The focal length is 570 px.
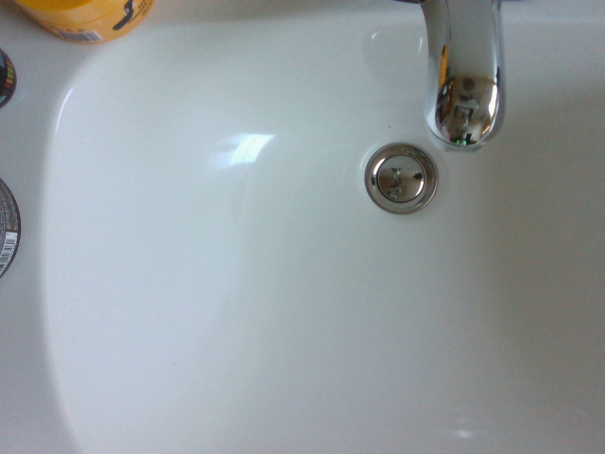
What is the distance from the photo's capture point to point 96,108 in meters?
0.293

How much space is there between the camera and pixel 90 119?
294 millimetres

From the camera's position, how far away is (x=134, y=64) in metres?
0.293
